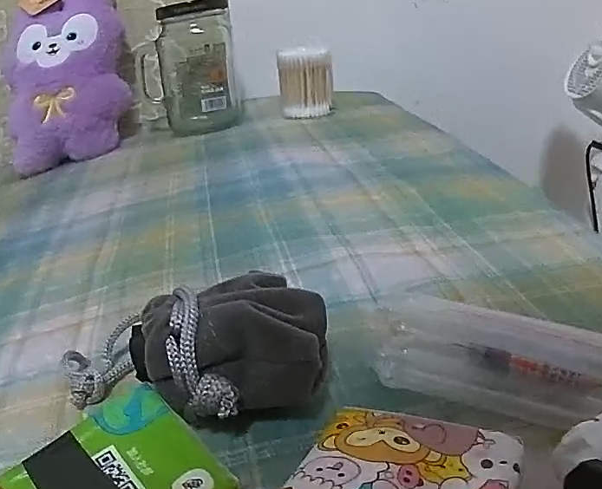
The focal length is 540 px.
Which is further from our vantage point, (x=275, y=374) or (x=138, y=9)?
(x=138, y=9)

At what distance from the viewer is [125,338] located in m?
0.217

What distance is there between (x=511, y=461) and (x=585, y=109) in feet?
1.951

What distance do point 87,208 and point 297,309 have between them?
273 mm

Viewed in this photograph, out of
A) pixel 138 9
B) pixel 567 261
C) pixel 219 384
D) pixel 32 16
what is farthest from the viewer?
pixel 138 9

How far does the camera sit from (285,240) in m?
0.281

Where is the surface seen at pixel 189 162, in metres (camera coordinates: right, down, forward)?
(-0.093, -0.072, 0.444)

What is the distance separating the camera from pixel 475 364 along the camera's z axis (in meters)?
0.159

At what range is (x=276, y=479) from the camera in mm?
142

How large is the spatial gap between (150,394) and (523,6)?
72.0 centimetres

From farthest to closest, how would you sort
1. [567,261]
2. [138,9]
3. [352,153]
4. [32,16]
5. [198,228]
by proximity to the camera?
1. [138,9]
2. [32,16]
3. [352,153]
4. [198,228]
5. [567,261]

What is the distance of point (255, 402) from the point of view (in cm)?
15.4

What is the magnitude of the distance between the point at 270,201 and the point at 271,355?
0.192 metres

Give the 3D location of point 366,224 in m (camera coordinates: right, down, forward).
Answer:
(0.035, -0.012, 0.292)

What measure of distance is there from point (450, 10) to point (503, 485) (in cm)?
67.3

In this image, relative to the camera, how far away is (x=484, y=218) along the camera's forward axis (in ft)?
0.955

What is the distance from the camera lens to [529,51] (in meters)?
0.680

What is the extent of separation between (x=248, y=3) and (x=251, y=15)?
17mm

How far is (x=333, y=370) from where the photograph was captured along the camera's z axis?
0.184 m

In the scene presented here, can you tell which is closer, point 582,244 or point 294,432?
point 294,432

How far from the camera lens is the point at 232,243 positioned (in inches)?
11.29

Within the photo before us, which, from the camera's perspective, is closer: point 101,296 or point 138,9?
point 101,296

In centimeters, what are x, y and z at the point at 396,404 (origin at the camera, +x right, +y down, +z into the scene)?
(3.1, 5.1, 16.5)
